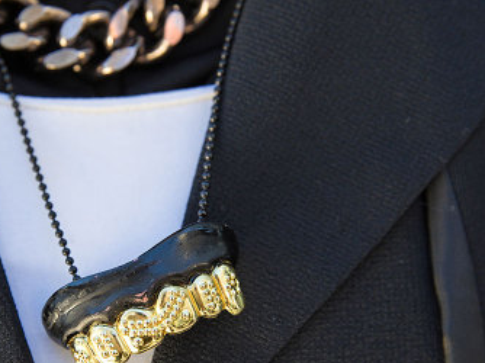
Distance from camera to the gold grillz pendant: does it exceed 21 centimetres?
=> yes
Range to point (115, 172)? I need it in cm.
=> roughly 49.4 centimetres
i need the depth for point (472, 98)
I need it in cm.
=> roughly 47.7 centimetres
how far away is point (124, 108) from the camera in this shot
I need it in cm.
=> roughly 50.4 centimetres
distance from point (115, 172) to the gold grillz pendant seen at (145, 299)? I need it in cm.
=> roughly 6.7 centimetres
